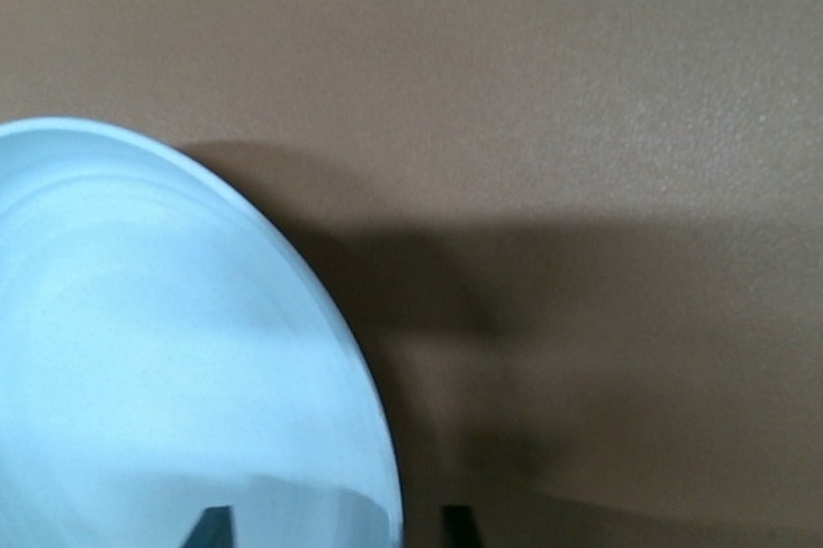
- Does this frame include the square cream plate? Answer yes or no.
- No
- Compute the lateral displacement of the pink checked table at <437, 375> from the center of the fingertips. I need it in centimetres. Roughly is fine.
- Can't see any pink checked table
